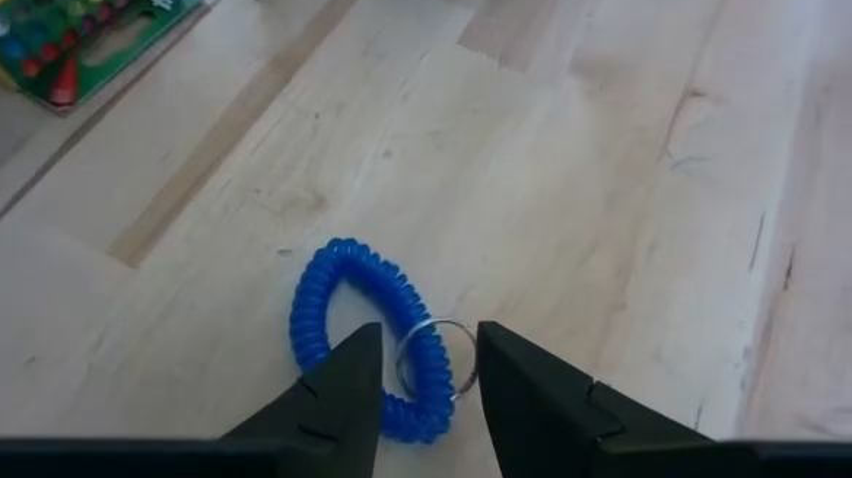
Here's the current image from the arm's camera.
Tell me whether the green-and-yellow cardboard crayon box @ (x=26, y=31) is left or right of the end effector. Left.
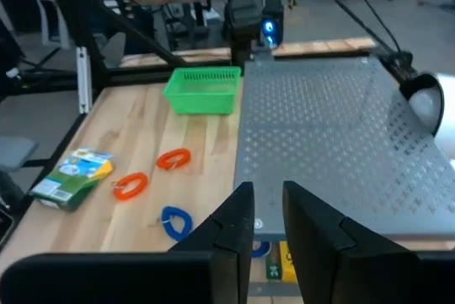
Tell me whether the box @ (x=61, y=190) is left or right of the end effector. Left.
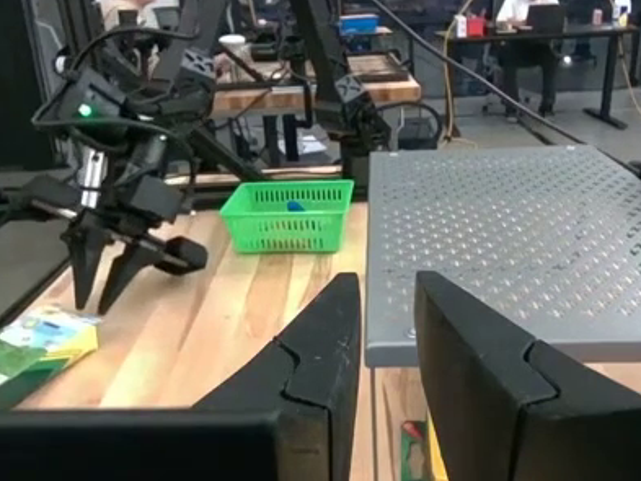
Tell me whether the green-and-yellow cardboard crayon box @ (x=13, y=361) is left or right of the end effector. Left.
